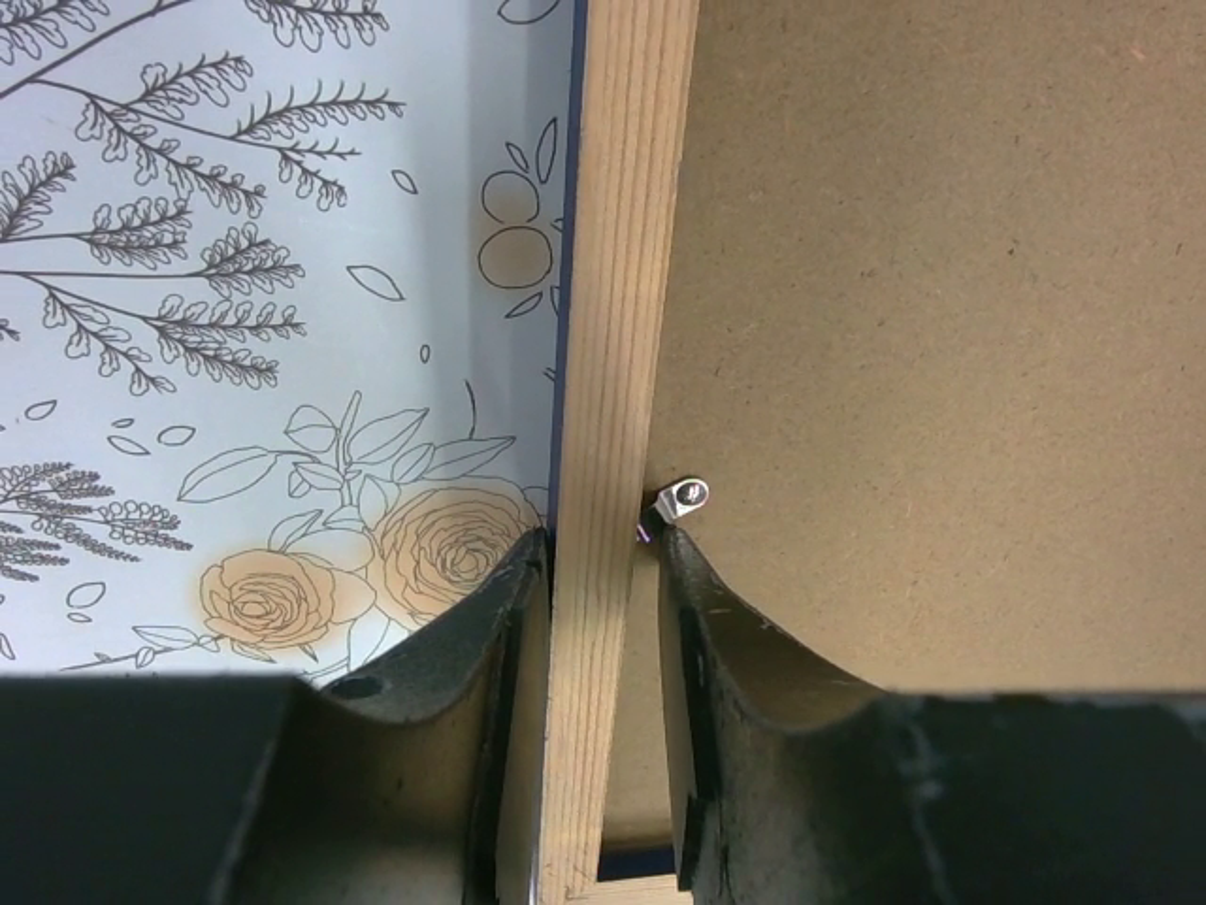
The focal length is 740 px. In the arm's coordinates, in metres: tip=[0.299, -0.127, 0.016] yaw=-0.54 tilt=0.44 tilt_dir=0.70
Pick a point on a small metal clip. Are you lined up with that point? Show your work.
Small metal clip: pixel (681, 498)
Going straight down, the gripper lands at: (604, 552)
Error right in the picture ≈ 0.016 m
Error up in the picture ≈ 0.008 m
Picture right, in the arm's axes = (cos(yaw), sin(yaw)) = (cos(-0.54), sin(-0.54)) = (0.858, -0.514)
Picture up, in the arm's axes = (-sin(yaw), cos(yaw)) = (0.514, 0.858)
Move = error right × picture right + error up × picture up = 0.016 × (0.858, -0.514) + 0.008 × (0.514, 0.858) = (0.018, -0.001) m
Goal = tip + move = (0.299, -0.127) + (0.018, -0.001) = (0.317, -0.128) m
Length of the move = √(0.018² + (-0.001)²) = 0.018 m
Lined up (within 0.02 m)? 0.018 < 0.02, so yes
